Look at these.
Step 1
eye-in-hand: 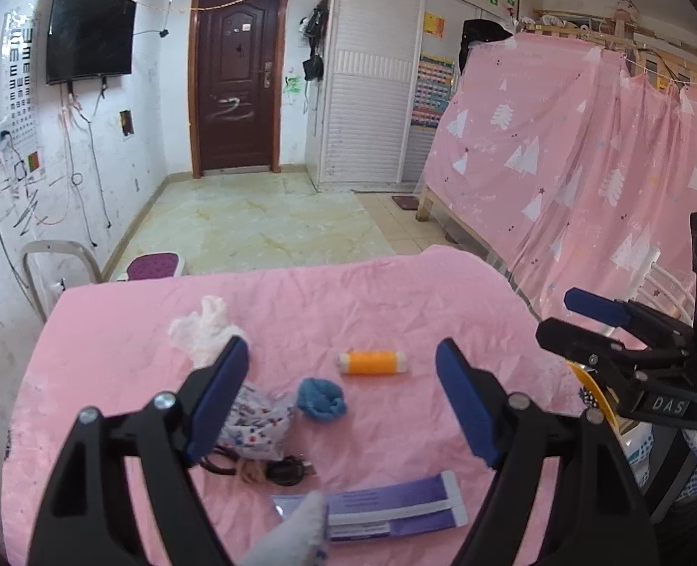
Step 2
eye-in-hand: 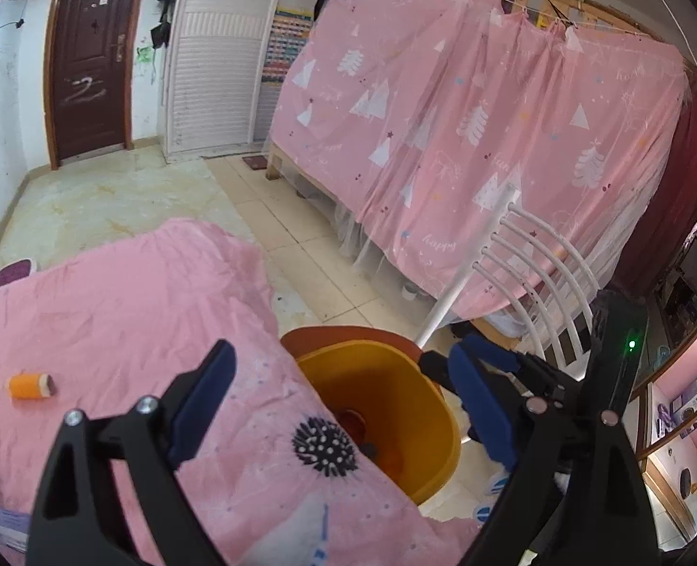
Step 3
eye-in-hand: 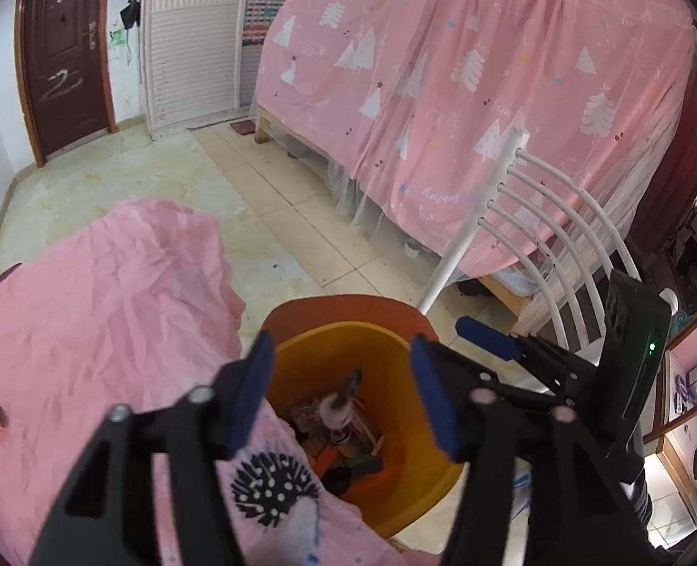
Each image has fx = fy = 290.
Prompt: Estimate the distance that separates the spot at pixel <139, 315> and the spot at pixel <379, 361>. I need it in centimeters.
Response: 28.0

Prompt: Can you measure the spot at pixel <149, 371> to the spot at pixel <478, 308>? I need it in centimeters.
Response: 130.1

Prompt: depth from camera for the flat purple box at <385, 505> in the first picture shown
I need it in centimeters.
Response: 13.7

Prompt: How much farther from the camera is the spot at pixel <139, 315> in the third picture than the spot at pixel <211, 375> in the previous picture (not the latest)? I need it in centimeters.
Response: 7.0

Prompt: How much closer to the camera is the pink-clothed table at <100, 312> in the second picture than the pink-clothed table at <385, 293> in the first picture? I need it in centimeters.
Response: 13.1

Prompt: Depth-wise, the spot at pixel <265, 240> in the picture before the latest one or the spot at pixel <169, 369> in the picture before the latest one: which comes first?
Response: spot at pixel <169, 369> in the picture before the latest one

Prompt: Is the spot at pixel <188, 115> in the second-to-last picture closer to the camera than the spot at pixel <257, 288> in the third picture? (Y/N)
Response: N.

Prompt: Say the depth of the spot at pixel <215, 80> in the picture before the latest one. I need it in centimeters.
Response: 166.0

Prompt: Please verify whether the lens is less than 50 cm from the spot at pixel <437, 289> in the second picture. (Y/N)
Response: N.

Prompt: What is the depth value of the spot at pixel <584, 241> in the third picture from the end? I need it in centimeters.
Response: 97.2

